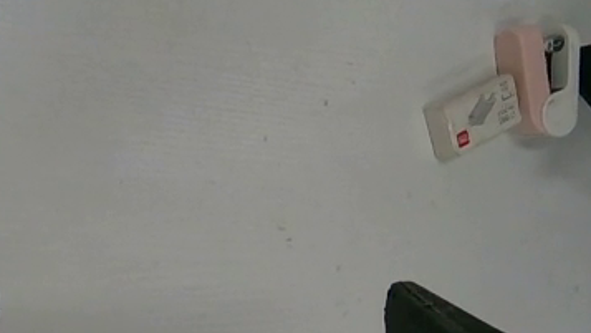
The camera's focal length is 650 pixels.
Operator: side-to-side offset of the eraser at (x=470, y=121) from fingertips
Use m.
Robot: right: 0.149
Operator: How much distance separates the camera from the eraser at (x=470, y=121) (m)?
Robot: 0.357
